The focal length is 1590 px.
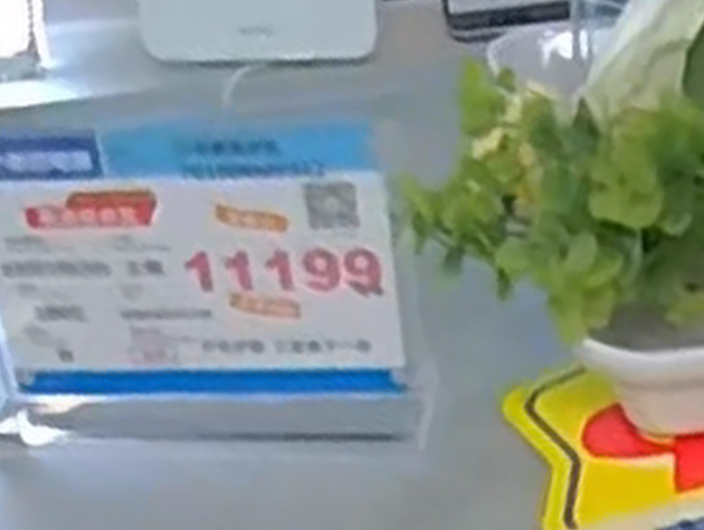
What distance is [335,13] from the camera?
80.2cm

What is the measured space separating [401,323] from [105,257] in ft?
0.328

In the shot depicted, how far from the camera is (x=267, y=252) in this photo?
52.0 centimetres

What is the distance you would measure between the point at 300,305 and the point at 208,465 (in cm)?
6.4

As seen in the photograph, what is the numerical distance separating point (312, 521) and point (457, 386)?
0.074 m

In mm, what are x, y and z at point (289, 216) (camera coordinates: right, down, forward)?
(-20, -15, 511)

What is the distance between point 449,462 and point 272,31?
1.161ft

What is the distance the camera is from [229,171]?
0.509 m

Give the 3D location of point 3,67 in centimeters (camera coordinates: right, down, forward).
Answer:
(-18.3, -10.4, 85.1)

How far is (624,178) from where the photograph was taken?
42.9cm

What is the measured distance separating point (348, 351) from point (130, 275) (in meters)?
0.076

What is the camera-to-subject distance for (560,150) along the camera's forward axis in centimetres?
45.0

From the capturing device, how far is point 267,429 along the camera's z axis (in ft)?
1.788

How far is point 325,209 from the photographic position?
0.508 metres

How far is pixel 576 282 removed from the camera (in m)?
0.461

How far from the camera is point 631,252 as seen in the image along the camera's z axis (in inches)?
18.19

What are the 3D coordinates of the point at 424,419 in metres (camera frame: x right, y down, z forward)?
(0.024, 0.052, 0.537)

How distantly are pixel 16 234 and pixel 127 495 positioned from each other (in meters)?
0.095
